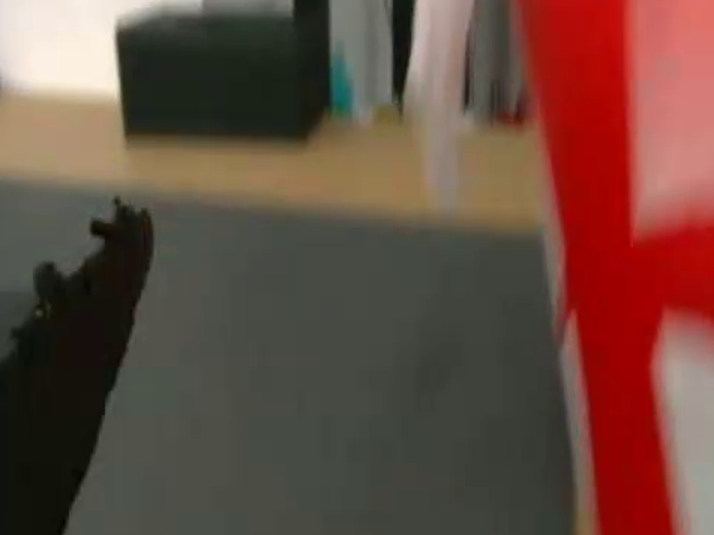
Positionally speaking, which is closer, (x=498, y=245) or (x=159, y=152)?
(x=498, y=245)

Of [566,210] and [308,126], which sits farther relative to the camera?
[308,126]

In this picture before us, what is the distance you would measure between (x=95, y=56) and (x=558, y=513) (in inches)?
32.93

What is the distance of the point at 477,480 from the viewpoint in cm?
35.7

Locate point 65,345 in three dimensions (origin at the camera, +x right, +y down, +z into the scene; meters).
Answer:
(-0.037, 0.008, 0.097)

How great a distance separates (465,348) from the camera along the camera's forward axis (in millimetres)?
452

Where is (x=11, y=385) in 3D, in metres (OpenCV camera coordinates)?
(-0.039, 0.010, 0.085)

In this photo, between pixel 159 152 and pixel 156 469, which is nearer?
pixel 156 469

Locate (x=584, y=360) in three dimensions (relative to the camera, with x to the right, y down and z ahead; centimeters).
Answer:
(6.5, 2.0, 20.4)

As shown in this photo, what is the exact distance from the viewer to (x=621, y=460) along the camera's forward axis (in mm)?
194

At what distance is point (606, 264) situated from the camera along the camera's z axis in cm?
18.7

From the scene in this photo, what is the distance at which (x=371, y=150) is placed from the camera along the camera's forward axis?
0.772 meters

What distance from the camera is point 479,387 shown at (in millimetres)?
419

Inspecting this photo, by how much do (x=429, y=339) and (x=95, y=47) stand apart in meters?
0.694

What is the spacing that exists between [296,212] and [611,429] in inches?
17.95

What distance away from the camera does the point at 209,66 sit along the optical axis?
76.7 centimetres

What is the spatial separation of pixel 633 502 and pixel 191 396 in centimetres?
28.5

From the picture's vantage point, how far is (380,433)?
0.388 m

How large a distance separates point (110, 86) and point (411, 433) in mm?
741

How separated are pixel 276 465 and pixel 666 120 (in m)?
0.257

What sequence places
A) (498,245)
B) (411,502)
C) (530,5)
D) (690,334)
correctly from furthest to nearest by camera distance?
(498,245), (411,502), (530,5), (690,334)

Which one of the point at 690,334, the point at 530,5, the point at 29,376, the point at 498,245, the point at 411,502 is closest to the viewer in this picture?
the point at 29,376

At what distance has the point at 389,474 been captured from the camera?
1.194 feet
